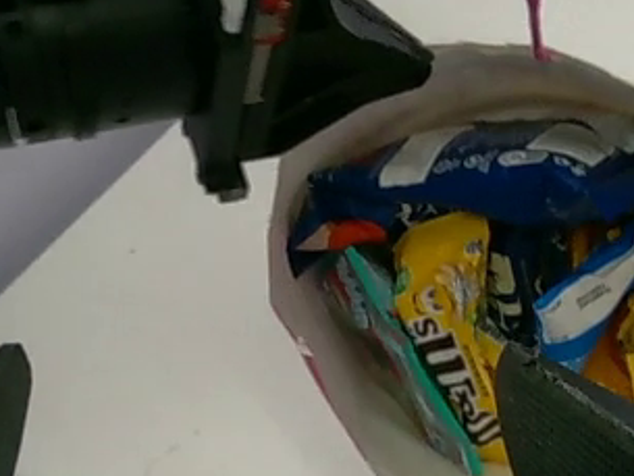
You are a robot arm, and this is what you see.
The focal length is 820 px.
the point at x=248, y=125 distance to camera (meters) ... 0.267
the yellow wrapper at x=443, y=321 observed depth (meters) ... 0.377
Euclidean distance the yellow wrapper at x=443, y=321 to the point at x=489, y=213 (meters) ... 0.054
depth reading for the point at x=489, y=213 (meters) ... 0.379
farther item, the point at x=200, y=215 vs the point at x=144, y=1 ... point at x=200, y=215
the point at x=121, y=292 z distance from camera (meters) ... 0.725
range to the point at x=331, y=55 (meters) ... 0.275
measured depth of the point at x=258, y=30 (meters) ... 0.223
